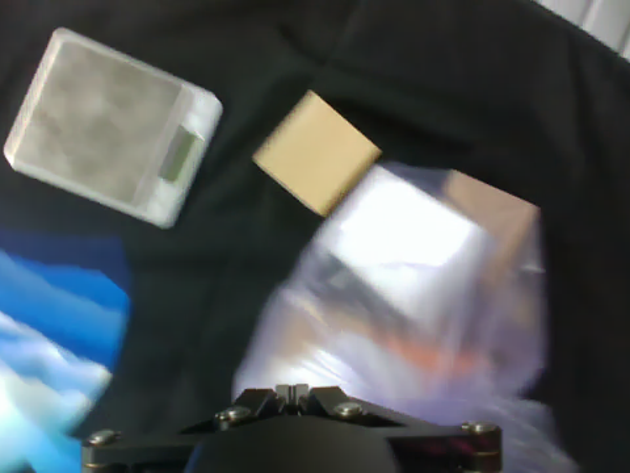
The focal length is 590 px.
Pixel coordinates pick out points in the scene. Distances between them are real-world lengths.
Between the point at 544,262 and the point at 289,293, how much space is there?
22.1 centimetres

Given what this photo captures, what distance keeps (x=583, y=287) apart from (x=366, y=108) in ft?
0.734

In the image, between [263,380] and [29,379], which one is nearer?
[263,380]

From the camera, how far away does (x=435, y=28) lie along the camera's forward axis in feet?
1.494

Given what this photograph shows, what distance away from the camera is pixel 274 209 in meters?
0.455

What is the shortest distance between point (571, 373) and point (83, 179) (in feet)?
1.340

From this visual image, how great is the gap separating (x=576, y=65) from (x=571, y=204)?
0.108 metres

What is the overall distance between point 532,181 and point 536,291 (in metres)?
0.119

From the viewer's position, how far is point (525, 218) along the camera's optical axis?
396 millimetres

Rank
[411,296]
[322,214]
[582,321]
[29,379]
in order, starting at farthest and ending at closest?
[582,321], [29,379], [322,214], [411,296]

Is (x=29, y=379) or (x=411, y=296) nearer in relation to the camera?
(x=411, y=296)

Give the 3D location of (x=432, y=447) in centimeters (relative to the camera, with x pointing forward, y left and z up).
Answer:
(11.8, -2.3, -4.2)

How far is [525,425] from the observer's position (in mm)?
307

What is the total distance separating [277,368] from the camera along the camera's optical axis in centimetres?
35.0

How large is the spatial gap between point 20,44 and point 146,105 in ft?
0.330

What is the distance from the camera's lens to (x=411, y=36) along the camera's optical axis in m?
0.454

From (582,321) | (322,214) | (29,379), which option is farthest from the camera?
(582,321)

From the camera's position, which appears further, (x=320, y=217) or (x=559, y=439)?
(x=559, y=439)

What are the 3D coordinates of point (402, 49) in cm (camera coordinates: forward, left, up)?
(45.4, -6.7, 14.3)

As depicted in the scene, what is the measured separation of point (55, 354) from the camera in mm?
448

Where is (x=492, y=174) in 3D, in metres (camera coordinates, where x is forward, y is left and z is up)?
(0.465, -0.139, 0.049)

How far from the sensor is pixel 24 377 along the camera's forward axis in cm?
44.8

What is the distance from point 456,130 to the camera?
46.1 cm
